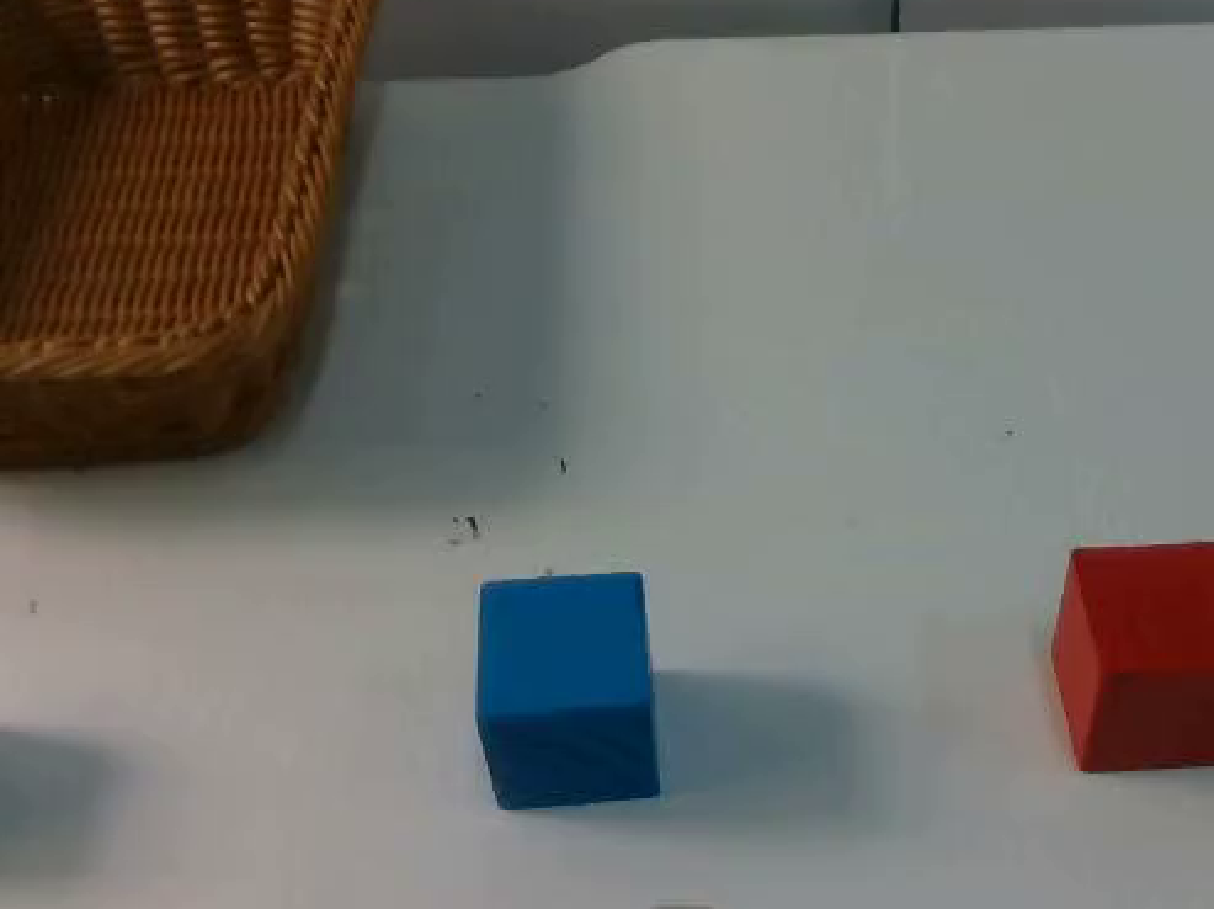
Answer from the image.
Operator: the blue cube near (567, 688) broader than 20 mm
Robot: Yes
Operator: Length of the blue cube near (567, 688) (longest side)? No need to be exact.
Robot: 69 mm, roughly.
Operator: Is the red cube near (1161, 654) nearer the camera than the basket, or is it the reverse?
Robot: Closer: the red cube
